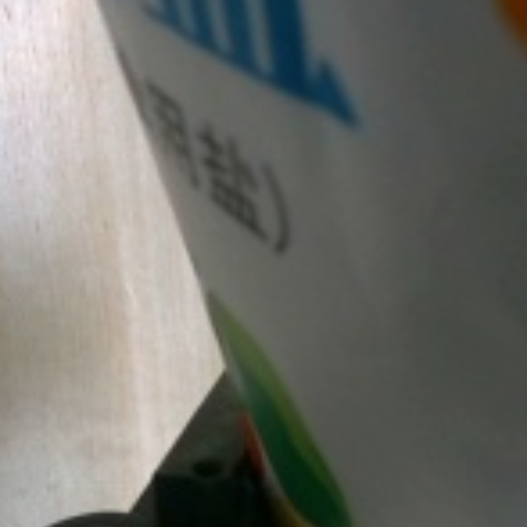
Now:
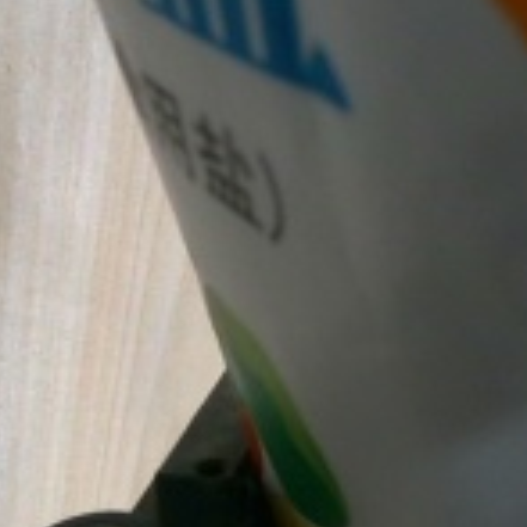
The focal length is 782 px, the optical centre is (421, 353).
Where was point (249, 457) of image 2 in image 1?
on the gripper
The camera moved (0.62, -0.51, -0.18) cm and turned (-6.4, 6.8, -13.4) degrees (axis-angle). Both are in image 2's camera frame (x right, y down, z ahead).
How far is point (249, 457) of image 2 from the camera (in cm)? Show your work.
Match in image 1: it moves with the camera, so can't triangulate
Depth ≈ 8.1 cm
